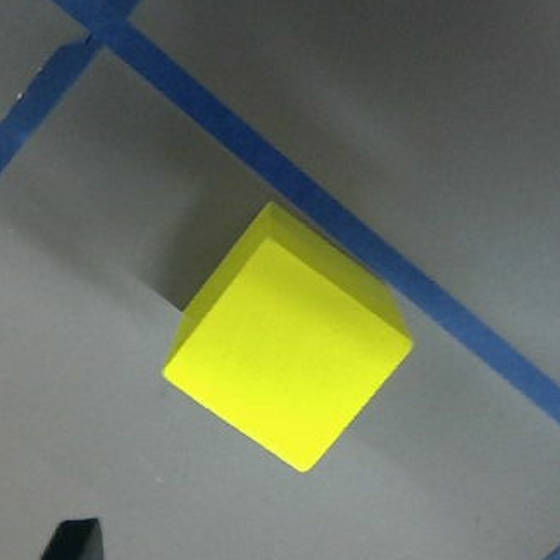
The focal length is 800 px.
Q1. lateral offset of the yellow block from the gripper fingers?
A1. left 9 millimeters

Q2. From the camera, how far is the yellow block?
A2. 195 millimeters

